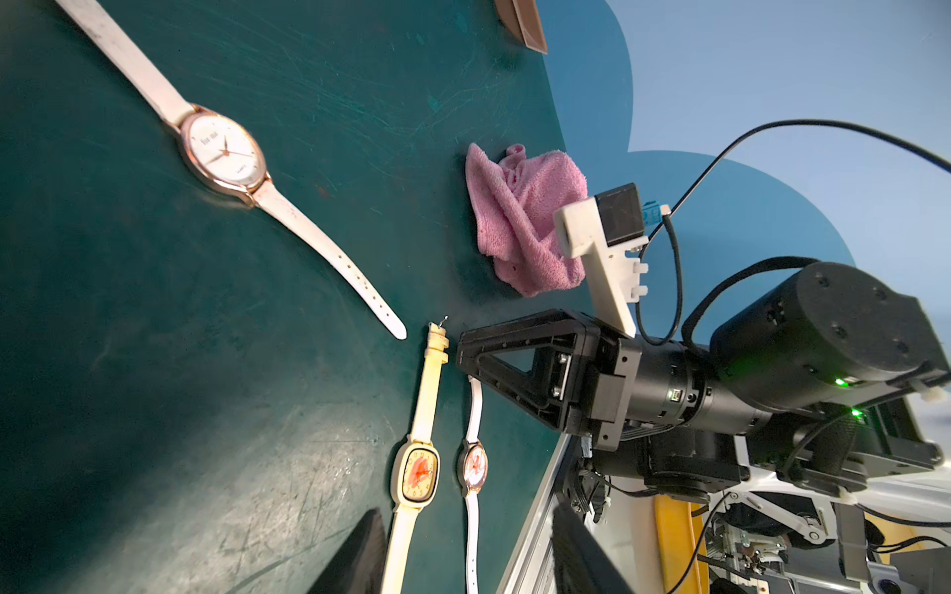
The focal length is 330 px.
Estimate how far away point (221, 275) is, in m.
0.14
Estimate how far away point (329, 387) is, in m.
0.17
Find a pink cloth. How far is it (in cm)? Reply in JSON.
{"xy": [523, 223], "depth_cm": 27.5}
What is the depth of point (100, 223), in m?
0.11
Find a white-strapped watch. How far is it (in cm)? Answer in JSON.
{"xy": [223, 155], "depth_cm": 13.4}
